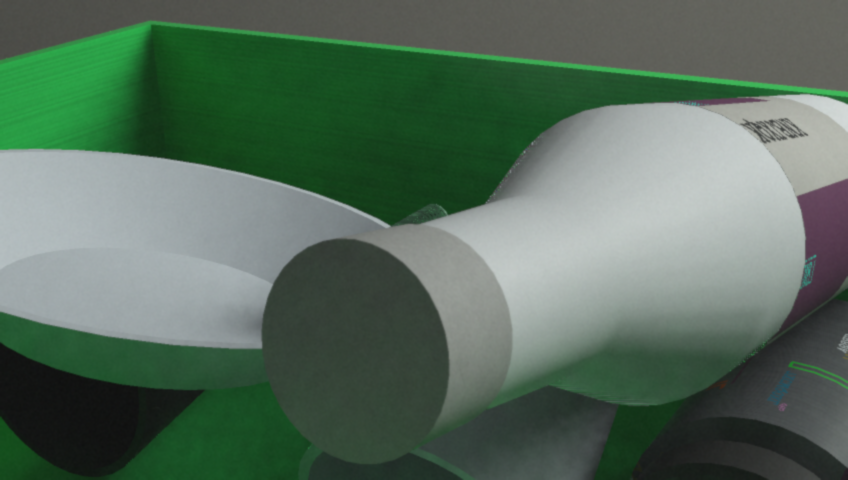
Check which of the plate located at 149,264 and the bottle located at 571,274 is farther from the camera. plate
Check which of the surface at 205,178 and the surface at 491,40 is farther from the camera. surface at 491,40
Check which of the surface at 736,147 and the surface at 690,477 is farther from the camera. surface at 690,477
